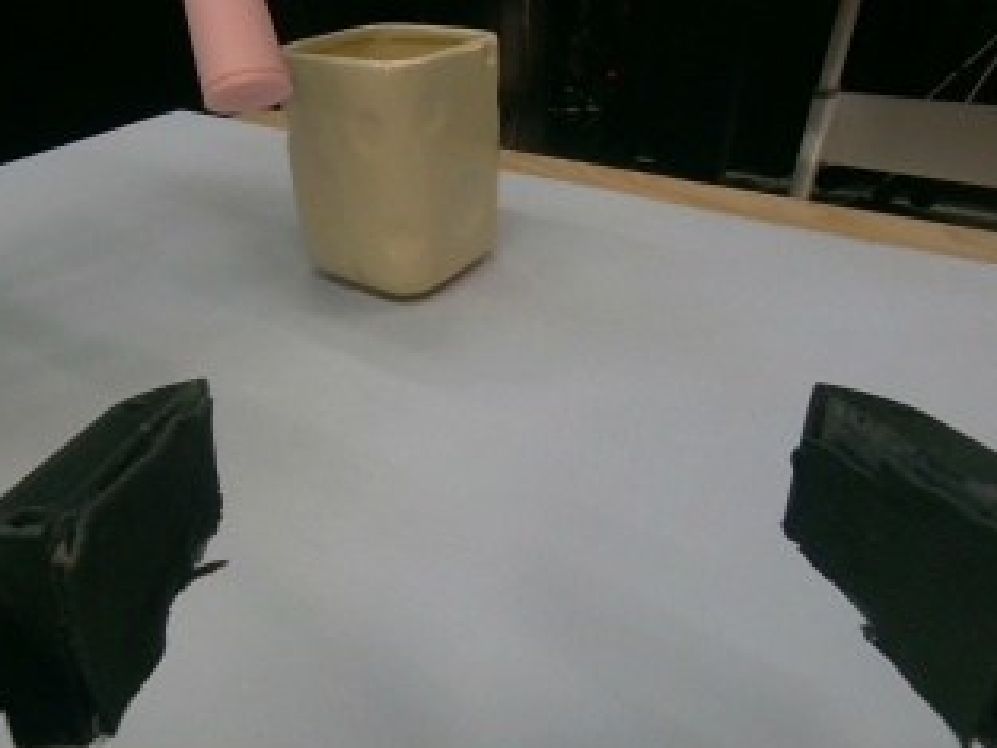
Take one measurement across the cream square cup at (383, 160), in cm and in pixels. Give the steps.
Physical size ≈ 9.7 cm
Edge pixels: (291, 160), (495, 160)
Size in the image = 495 − 291 = 204 px
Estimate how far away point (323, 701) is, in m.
0.177
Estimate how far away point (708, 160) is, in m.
1.667
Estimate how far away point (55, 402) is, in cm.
28.9
